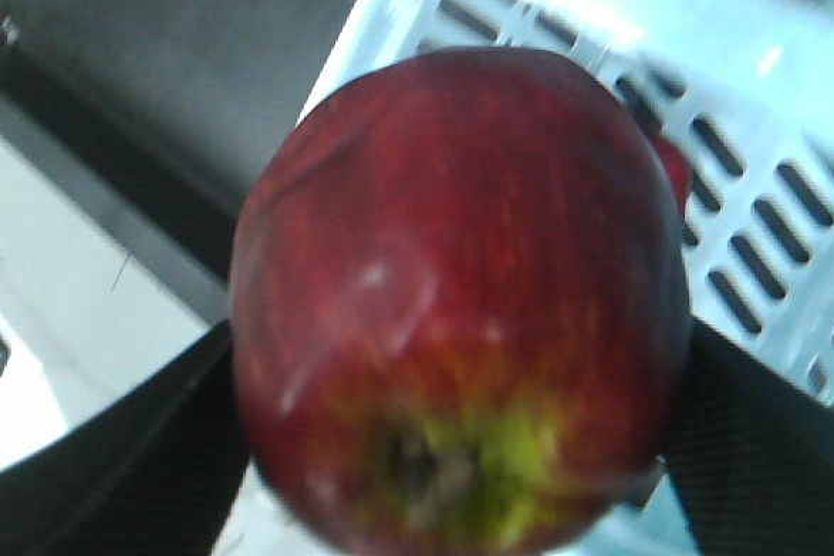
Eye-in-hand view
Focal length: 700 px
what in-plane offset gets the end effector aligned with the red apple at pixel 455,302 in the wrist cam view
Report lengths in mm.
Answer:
0 left; 30 up
